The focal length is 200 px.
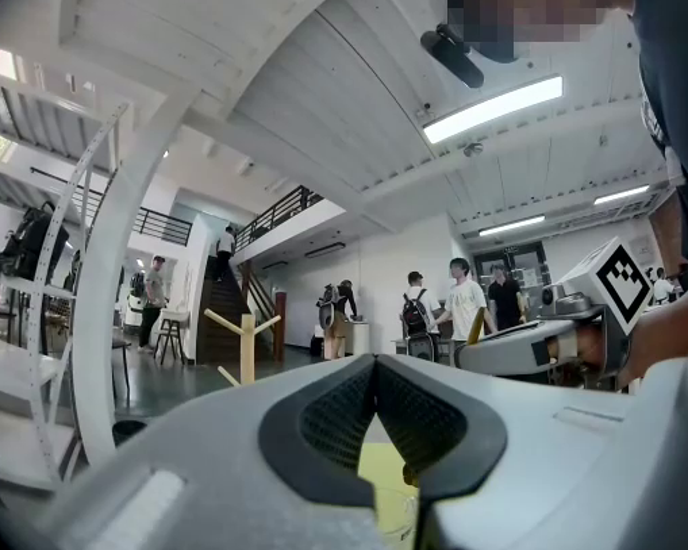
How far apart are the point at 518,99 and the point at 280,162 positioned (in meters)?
2.426

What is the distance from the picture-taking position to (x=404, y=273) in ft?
12.432

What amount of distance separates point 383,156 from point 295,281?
175.31 inches

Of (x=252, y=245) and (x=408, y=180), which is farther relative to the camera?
(x=252, y=245)

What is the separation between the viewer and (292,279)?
19.907 ft

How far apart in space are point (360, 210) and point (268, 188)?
7512 millimetres

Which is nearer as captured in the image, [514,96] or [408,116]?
[514,96]

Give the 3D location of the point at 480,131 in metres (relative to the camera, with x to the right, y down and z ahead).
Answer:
(1.538, -1.657, 1.692)

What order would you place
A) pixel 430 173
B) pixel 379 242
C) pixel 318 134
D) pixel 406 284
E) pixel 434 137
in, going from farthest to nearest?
pixel 379 242 → pixel 406 284 → pixel 430 173 → pixel 318 134 → pixel 434 137

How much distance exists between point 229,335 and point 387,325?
10.189 ft

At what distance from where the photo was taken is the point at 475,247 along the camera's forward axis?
15.822 ft

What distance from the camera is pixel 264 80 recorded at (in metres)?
1.370

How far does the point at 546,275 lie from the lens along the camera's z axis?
382.1 centimetres

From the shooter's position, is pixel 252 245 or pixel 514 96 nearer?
pixel 514 96

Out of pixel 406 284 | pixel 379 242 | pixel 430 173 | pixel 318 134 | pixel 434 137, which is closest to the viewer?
pixel 434 137

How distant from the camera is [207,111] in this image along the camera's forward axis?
4.774ft

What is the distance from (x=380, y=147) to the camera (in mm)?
2172

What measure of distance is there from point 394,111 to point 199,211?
9.655 metres

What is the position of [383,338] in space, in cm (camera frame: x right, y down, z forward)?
(74.7, 126.1, 388.5)

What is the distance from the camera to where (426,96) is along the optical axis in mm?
1430

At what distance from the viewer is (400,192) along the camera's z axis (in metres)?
2.713

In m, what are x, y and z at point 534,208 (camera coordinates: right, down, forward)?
(3.701, -1.255, 2.829)

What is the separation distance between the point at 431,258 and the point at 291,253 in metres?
3.802
